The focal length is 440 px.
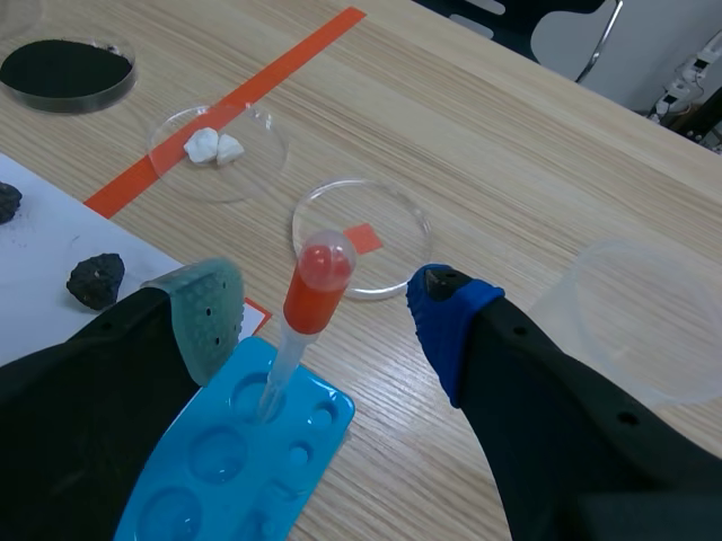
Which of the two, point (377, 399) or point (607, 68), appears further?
point (607, 68)

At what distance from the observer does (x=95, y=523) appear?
85mm

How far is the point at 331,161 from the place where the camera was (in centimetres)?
32.1

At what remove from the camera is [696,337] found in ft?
0.738

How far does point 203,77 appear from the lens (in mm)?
340

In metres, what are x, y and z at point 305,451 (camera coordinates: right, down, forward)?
(-0.022, 0.064, 0.153)

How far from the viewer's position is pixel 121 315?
0.098 metres

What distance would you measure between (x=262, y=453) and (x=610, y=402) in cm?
11.3

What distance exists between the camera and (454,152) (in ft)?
1.154

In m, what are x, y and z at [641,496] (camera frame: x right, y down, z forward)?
(0.034, 0.028, 0.054)

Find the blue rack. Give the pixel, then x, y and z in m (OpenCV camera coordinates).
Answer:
(216, 461), at (-0.050, 0.064, 0.144)

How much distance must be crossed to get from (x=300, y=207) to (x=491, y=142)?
0.583ft

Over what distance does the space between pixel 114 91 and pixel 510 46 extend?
928mm

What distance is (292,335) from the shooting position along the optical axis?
10.8cm

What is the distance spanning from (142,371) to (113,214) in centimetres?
20.1

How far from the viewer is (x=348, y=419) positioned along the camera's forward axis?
0.160 metres

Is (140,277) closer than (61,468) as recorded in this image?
No

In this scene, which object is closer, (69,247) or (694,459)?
(694,459)
